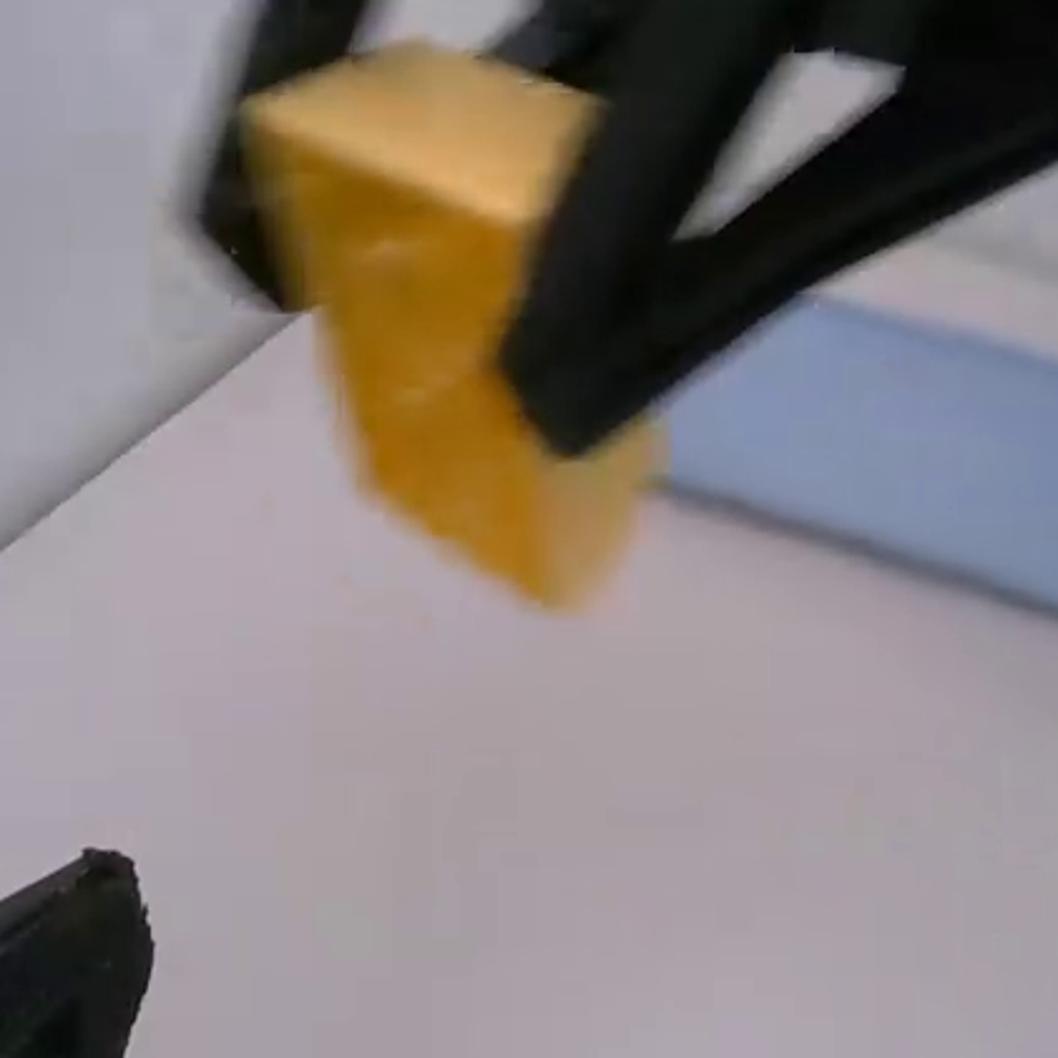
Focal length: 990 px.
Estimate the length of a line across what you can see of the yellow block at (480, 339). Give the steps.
Actual span ≈ 5.8 cm
Edge pixels: (399, 46), (554, 605)
Span in pixels = sqrt((554 - 399)^2 + (605 - 46)^2) = 580 px
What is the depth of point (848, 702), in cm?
44.0
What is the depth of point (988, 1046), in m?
0.330
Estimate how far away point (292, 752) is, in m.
0.374
